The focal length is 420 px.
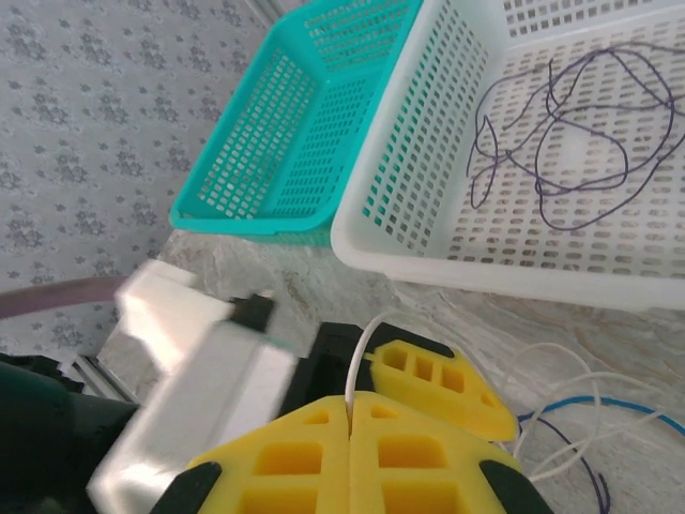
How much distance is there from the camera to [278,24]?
1.901 ft

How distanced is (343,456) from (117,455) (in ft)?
0.168

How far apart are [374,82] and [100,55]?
1.409 ft

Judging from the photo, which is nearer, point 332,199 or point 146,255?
point 332,199

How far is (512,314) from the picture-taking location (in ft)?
1.048

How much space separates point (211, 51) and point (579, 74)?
0.637 meters

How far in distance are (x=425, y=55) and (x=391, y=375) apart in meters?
0.323

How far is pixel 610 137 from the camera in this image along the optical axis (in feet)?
1.084

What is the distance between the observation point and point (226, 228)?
0.406 m

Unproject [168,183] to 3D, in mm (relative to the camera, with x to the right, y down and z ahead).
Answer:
(-315, -133, 747)

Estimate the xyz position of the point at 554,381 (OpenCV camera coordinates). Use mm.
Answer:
(143, 84, 282)

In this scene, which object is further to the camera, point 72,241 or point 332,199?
point 72,241

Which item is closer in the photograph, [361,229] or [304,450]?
[304,450]

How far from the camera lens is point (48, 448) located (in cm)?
13.6

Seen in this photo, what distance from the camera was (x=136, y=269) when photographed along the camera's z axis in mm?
731

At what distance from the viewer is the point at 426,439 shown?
0.071 m

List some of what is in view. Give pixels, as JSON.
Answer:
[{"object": "thin white cable", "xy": [360, 353]}]

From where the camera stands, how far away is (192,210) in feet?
1.629
